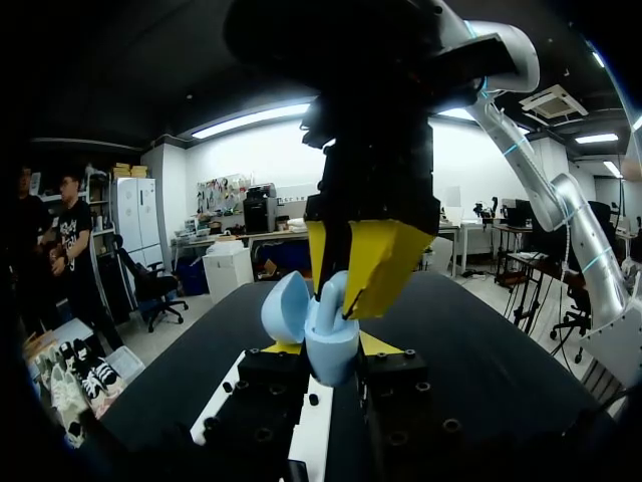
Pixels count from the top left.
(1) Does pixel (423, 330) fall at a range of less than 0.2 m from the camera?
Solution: no
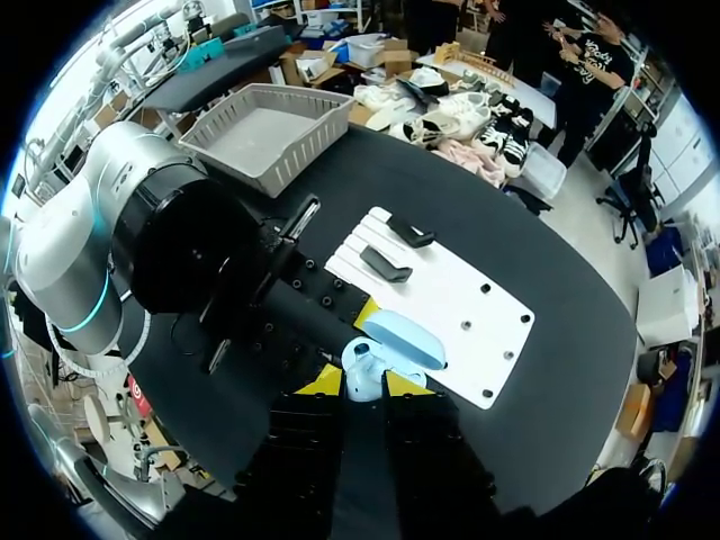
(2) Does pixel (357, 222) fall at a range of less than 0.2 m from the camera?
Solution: no
